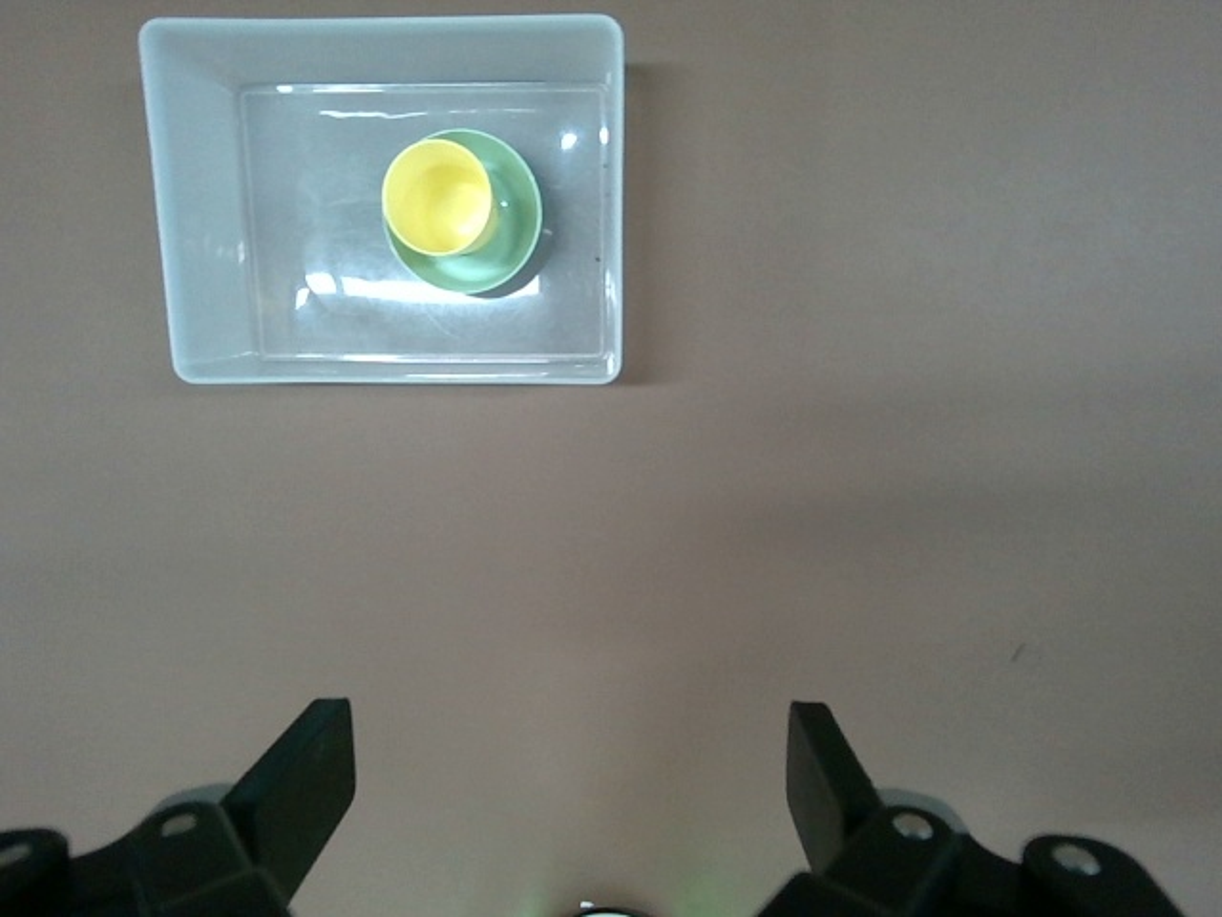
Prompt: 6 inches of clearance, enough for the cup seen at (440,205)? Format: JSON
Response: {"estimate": true}

